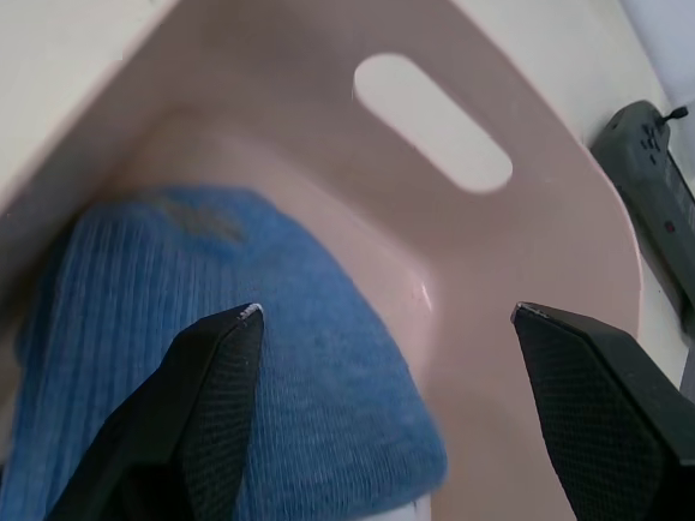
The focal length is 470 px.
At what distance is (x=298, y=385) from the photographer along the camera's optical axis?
114mm

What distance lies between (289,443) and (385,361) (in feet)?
0.151

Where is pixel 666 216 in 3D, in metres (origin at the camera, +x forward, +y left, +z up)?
(0.352, -0.244, 0.033)

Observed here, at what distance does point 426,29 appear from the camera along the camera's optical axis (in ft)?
0.439

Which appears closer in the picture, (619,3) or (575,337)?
(575,337)

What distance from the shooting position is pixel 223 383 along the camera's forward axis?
7.6cm

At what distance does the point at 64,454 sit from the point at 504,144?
0.155 metres

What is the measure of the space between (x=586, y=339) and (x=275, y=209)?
0.120m

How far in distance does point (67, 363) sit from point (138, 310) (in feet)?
0.059

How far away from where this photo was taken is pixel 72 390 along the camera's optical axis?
8.9 centimetres

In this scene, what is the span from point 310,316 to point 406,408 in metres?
0.038

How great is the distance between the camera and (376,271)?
21.1 cm

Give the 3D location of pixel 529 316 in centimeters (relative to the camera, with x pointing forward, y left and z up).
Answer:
(9.6, -3.8, -1.2)

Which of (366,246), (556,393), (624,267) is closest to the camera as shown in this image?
(556,393)

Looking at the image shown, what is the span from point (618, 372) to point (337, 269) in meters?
0.109

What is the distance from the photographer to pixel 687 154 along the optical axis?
0.432 m

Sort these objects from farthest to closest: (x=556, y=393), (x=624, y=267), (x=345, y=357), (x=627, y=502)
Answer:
1. (x=624, y=267)
2. (x=345, y=357)
3. (x=556, y=393)
4. (x=627, y=502)

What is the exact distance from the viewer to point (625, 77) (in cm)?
46.2

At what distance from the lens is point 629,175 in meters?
0.337

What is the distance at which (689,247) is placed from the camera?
0.362 m

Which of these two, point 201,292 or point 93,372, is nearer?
point 93,372

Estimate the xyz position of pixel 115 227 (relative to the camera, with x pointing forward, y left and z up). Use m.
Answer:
(0.115, 0.057, 0.008)
